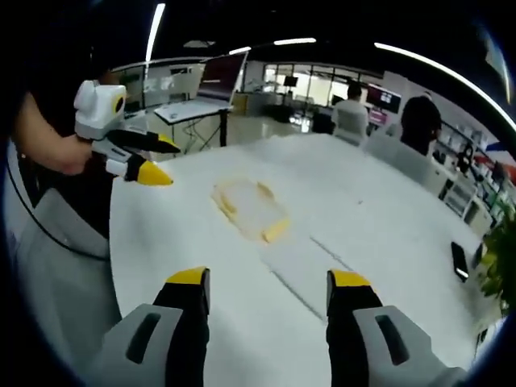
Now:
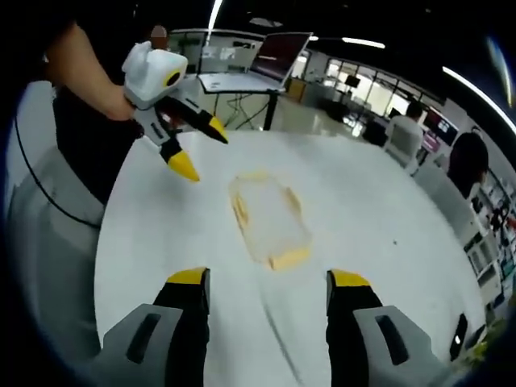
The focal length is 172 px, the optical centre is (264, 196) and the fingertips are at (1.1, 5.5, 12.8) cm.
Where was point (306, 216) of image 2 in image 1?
[280, 199]
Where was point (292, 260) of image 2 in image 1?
[279, 233]
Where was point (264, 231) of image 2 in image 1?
[250, 218]
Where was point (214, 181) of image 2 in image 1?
[197, 193]
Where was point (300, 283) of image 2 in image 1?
[291, 247]
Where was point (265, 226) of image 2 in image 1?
[250, 214]
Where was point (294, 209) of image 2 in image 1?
[268, 196]
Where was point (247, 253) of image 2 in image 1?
[242, 236]
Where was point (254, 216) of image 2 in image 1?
[238, 209]
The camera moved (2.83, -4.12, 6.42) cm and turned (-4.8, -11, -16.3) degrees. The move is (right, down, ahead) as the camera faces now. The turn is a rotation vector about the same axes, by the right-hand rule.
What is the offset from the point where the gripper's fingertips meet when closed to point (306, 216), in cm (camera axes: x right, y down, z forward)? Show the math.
In image 1: (280, 199)
Lens distortion: too large to triangulate
Depth ≈ 31.0 cm
Right of the camera = (x − centre x) × depth / focal length = (306 − 264) × 31.0 / 172 = 7.6 cm
Down from the camera = (y − centre y) × depth / focal length = (216 − 196) × 31.0 / 172 = 3.6 cm
From the fingertips = (right, down, depth) − fingertips = (7.6, 3.6, 31.0) − (1.1, 5.5, 12.8) = (6.5, -1.9, 18.2) cm
Between the fingers? no
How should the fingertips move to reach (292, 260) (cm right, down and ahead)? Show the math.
In image 1: (279, 233)
Lens distortion: too large to triangulate
Depth ≈ 24.0 cm
Right of the camera ≈ 4.1 cm
Down from the camera ≈ 9.5 cm
From the fingertips = (right, down, depth) − fingertips = (4.1, 9.5, 24.0) − (1.1, 5.5, 12.8) = (3.0, 4.0, 11.2) cm
Between the fingers? no
